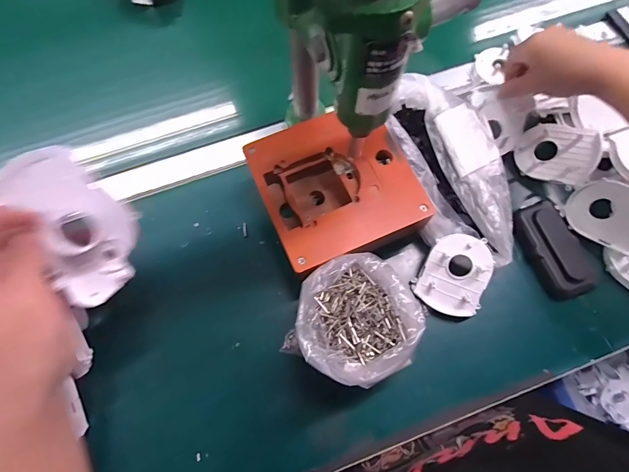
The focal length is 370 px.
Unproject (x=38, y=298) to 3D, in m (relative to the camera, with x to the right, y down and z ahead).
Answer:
(-0.174, 0.039, 0.230)

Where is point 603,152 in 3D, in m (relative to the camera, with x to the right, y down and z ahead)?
(0.320, -0.092, 0.405)

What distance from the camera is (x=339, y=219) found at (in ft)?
1.194

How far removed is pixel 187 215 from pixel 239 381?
197mm

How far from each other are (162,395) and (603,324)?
0.465m

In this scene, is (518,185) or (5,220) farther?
(518,185)

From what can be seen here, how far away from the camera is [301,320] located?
0.319 meters

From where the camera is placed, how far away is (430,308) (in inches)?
15.27

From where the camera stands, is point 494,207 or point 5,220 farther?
point 494,207

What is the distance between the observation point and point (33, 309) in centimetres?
22.3

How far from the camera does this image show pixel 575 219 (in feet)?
1.359

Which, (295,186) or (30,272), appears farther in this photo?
(295,186)

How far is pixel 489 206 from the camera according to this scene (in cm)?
39.3

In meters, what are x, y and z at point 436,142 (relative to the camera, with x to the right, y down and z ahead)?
(0.141, -0.108, 0.422)

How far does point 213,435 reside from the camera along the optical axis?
1.195ft

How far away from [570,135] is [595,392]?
559mm

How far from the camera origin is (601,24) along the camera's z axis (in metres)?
0.518

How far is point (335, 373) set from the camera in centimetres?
30.0

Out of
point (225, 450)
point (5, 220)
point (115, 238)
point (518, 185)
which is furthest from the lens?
point (518, 185)

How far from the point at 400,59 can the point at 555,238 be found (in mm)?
296

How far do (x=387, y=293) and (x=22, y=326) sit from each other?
0.867ft

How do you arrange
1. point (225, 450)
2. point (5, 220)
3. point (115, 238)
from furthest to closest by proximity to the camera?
point (225, 450)
point (115, 238)
point (5, 220)

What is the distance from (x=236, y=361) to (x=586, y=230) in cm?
41.3
